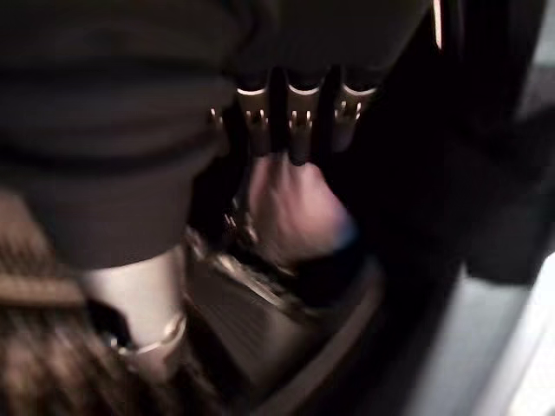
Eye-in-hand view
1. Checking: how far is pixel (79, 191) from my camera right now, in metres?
That's 0.080 m.
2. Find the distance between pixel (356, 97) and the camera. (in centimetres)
It's about 11.1 cm away.
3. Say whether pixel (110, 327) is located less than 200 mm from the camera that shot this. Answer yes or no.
Yes.
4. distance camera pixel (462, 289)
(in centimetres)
About 19.1 cm.
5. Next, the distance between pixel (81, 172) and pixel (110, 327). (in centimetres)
My estimate is 8.4 cm.
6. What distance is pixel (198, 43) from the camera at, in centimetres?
Approximately 7.1 cm.
